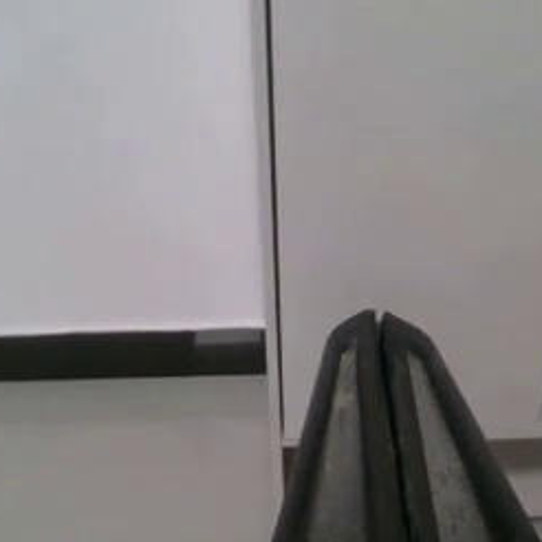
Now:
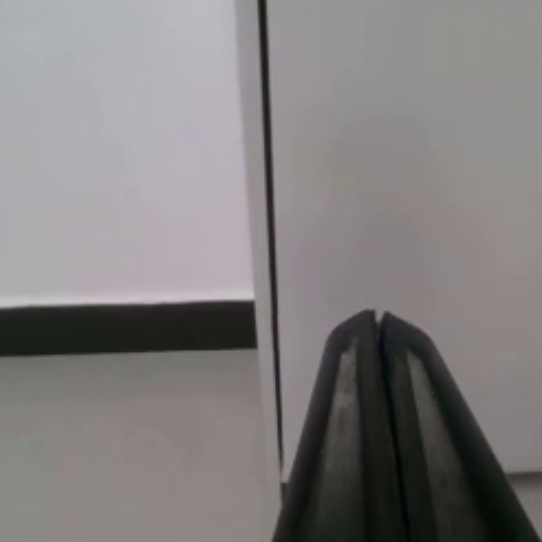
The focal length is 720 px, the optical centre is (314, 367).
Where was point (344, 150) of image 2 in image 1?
[328, 152]
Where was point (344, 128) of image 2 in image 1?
[328, 136]
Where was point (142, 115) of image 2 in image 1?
[173, 170]
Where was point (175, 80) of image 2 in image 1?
[200, 142]
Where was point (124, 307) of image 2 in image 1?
[150, 333]
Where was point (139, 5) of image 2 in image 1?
[175, 86]
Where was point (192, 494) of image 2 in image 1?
[207, 484]
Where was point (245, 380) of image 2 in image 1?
[251, 394]
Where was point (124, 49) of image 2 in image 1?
[162, 118]
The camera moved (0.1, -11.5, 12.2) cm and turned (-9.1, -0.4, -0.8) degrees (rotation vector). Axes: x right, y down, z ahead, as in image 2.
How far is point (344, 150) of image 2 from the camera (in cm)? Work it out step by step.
In image 1: (328, 152)
Lens distortion: small
Without the rotation = (328, 152) rotated by (9.1, 0.4, 0.8) degrees = (338, 20)
Disparity in y = 20 − 150 = -130 px
Pixels from centre = 20 − 367 = -347 px
Depth = (focal length × move down − pixels from centre × move ahead) ÷ disparity = (720 × (-11.5) − (-347) × 12.2) ÷ (-130) = (-8280 − (-4233.4)) ÷ (-130) = -4046.6 ÷ (-130) = 31.1 cm
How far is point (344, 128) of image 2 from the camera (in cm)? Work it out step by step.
In image 1: (328, 136)
Lens distortion: small
Without the rotation = (328, 136) rotated by (9.1, 0.4, 0.8) degrees = (338, 2)
Disparity in y = 2 − 128 = -126 px
Pixels from centre = 2 − 367 = -365 px
Depth = (focal length × move down − pixels from centre × move ahead) ÷ disparity = (720 × (-11.5) − (-365) × 12.2) ÷ (-126) = (-8280 − (-4453)) ÷ (-126) = -3827 ÷ (-126) = 30.4 cm
